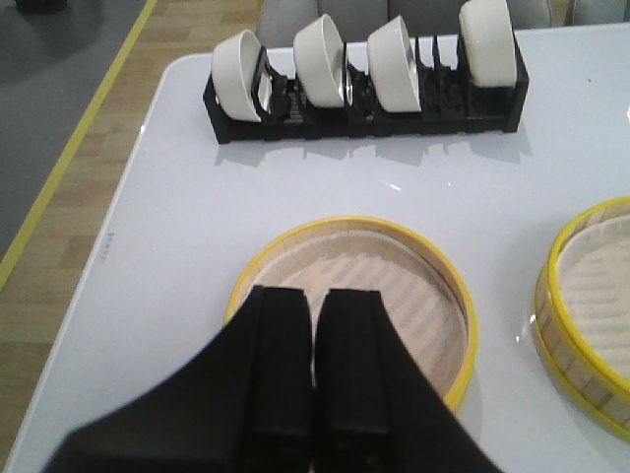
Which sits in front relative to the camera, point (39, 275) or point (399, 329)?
point (399, 329)
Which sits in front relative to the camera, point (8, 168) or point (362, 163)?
point (362, 163)
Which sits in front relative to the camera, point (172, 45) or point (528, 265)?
point (528, 265)
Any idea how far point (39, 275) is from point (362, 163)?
142.0 centimetres
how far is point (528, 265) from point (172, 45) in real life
232.6 centimetres
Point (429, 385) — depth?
8.2 centimetres
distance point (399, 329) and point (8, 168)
199.1 centimetres
